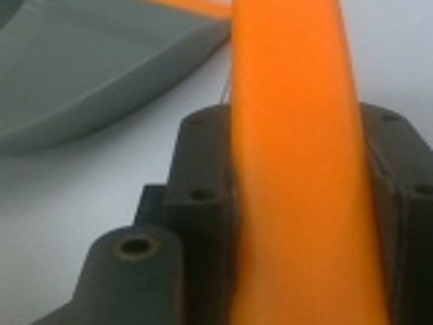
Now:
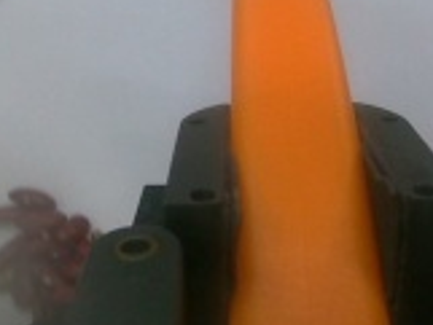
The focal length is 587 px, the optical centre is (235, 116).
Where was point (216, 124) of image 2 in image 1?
on the gripper
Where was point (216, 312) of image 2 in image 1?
on the gripper
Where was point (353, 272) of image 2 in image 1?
moved
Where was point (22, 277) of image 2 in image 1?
out of view
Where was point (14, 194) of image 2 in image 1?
out of view
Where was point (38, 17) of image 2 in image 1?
hidden
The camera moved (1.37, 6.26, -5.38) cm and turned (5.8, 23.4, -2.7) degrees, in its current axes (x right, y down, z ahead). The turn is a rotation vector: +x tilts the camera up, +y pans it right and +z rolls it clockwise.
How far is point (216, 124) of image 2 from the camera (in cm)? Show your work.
Match in image 1: it moves with the camera, so can't triangulate
Depth by eye ≈ 10.7 cm
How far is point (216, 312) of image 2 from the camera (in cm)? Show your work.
Match in image 1: it moves with the camera, so can't triangulate
Depth by eye ≈ 7.8 cm
